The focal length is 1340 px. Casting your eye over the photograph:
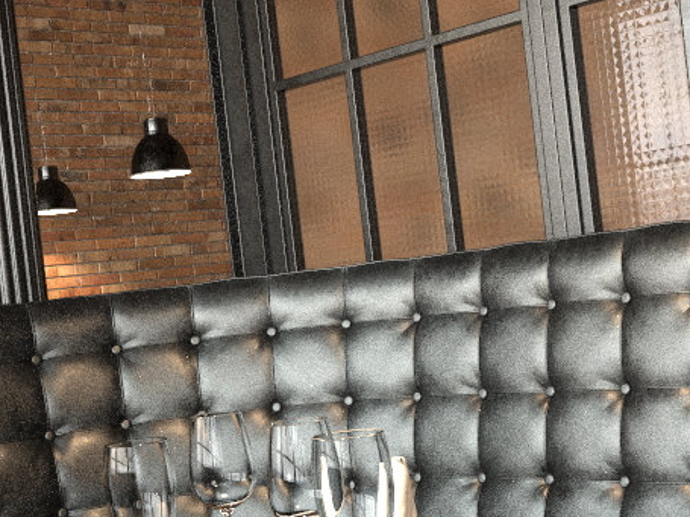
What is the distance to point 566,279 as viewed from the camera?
2.65 meters

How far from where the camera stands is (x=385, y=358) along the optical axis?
9.70 feet

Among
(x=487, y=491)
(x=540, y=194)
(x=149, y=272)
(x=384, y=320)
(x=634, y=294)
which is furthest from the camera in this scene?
(x=149, y=272)

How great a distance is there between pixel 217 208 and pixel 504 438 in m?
6.49

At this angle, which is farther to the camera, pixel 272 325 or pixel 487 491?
pixel 272 325

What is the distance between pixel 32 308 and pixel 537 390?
3.83 ft

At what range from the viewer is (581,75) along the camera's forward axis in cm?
316

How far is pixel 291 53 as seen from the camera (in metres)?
3.91

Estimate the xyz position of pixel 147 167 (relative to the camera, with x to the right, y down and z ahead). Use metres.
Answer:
(-0.89, -0.41, 6.14)

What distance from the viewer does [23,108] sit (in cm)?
363

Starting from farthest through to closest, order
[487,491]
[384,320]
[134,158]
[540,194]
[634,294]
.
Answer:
[134,158]
[540,194]
[384,320]
[487,491]
[634,294]

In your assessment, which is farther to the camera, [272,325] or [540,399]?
[272,325]

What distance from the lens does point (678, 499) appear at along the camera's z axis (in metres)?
2.40

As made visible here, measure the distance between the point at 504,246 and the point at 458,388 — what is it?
1.04 feet

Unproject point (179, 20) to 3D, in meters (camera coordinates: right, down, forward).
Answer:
(-1.09, -1.58, 9.00)

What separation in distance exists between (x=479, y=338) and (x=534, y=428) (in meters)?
0.24

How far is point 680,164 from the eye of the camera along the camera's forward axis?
298 centimetres

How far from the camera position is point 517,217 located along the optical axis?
333 cm

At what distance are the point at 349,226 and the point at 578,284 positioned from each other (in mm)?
1243

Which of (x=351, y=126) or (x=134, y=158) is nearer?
(x=351, y=126)

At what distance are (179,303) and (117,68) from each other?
5765 mm

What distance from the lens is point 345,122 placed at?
148 inches

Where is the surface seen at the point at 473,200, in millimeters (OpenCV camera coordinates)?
(330, -147, 3432)
